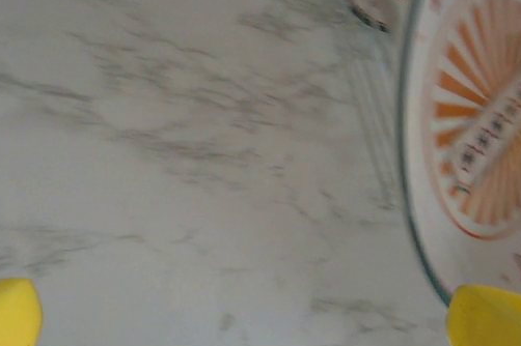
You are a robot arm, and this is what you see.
Q: which direction does the round plate at (487, 52) need to go to line up with the gripper, right or left as seen in the picture?
A) left
B) right
A: A)
Q: Name the horizontal direction in the image that the dish rack at (367, 39) should be moved to align with the gripper.
A) left
B) right
A: A)
Q: Against the round plate at (487, 52) as a reference, what is the depth of the dish rack at (367, 39) relative to the camera? Select farther or closer.
A) farther
B) closer
A: A)
Q: Considering only down and up in the image, which one brings the gripper closer to the round plate at (487, 52)?
A) up
B) down
A: A)
